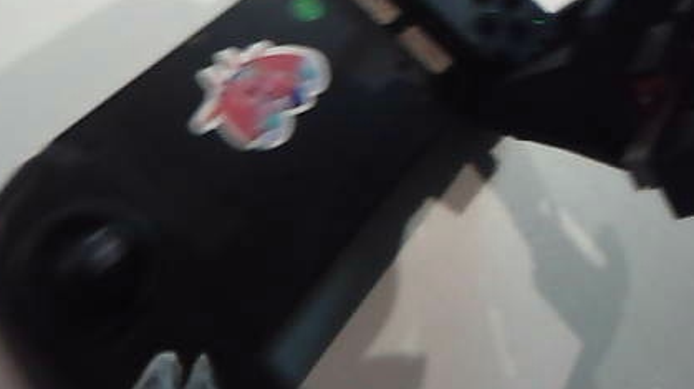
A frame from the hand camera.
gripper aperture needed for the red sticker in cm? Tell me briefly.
The physical width of the red sticker comes out to 3.8 centimeters.

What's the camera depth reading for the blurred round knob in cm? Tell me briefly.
From where the picture was taken, the blurred round knob is about 18.3 centimeters away.

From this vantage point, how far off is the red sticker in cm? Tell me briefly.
The distance between the lens and the red sticker is 23.6 centimeters.

